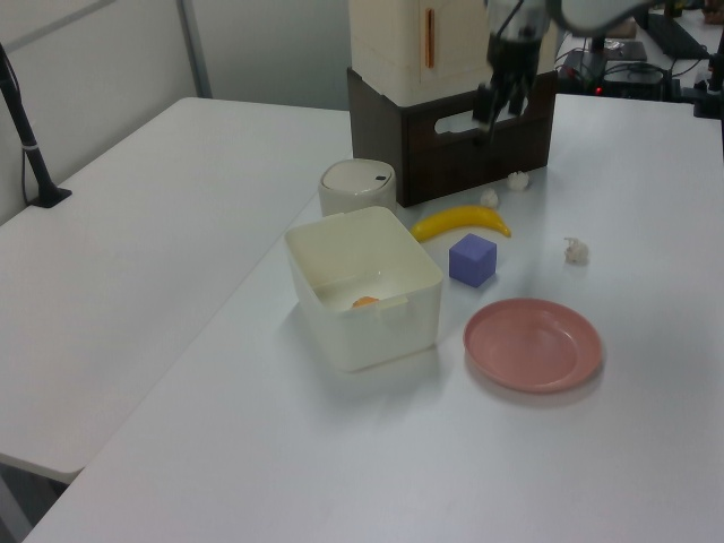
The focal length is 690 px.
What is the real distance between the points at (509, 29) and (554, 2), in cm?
12.1
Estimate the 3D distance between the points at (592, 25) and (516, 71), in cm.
17.8
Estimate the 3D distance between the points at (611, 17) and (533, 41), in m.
0.176
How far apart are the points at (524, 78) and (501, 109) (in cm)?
6.0
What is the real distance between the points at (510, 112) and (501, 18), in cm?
21.2
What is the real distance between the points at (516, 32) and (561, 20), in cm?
11.3
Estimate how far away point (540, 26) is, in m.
0.947
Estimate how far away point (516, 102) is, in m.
1.114
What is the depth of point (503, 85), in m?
1.017
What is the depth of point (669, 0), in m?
0.797
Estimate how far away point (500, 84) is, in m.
1.013
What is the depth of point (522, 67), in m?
0.992
